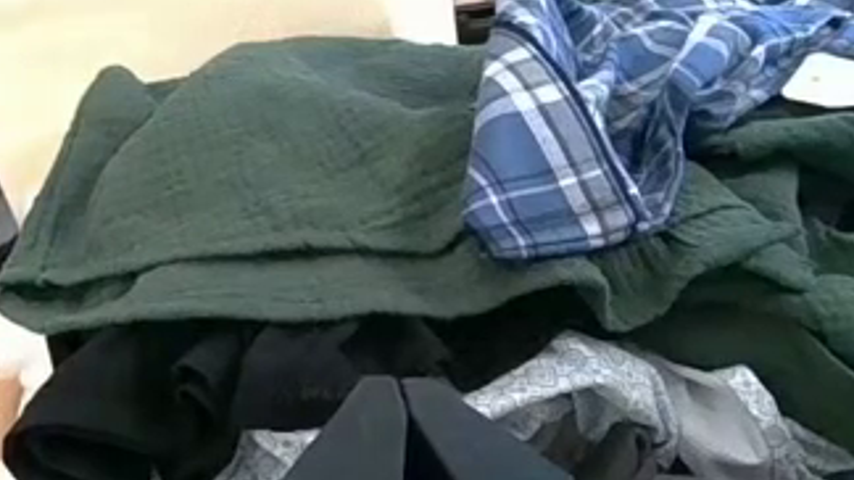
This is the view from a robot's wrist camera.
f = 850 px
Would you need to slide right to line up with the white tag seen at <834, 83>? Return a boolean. True
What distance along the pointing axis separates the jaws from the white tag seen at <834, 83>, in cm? 20.4
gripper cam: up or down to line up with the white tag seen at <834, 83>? up
